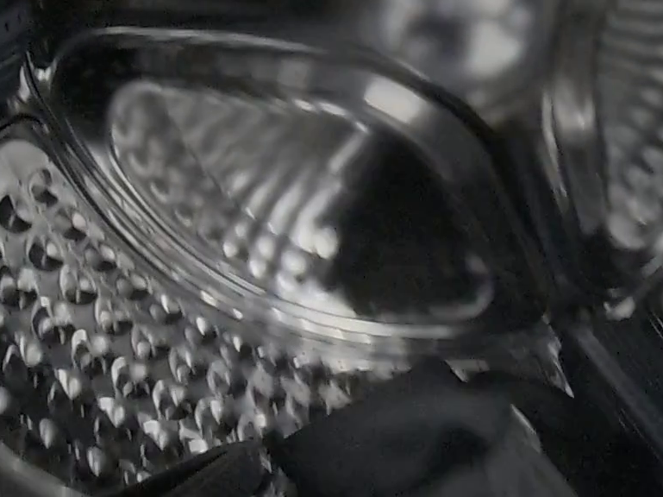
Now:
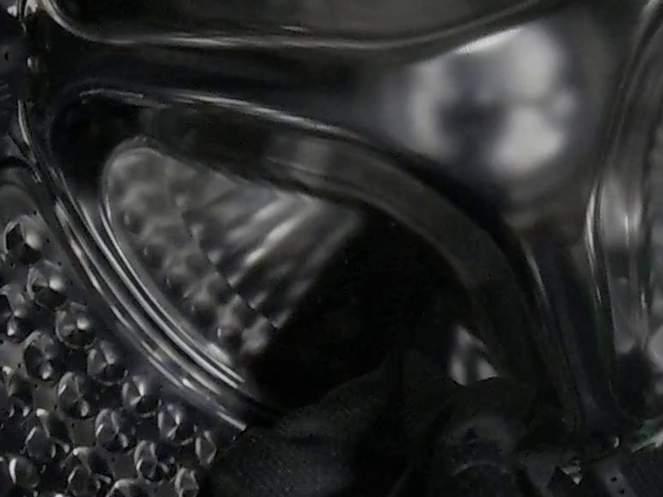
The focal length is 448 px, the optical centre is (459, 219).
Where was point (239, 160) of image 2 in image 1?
[230, 85]
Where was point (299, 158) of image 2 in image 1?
[284, 77]
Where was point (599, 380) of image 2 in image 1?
[568, 259]
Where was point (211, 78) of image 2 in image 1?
[202, 16]
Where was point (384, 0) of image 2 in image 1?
out of view
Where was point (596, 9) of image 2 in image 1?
out of view
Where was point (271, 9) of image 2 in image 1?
out of view
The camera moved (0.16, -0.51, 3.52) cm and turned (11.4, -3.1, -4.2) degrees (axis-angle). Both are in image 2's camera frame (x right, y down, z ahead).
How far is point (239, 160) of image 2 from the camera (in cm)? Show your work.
Match in image 1: (230, 85)
Lens distortion: too large to triangulate
Depth ≈ 20.3 cm
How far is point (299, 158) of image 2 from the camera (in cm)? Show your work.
Match in image 1: (284, 77)
Lens distortion: too large to triangulate
Depth ≈ 19.7 cm
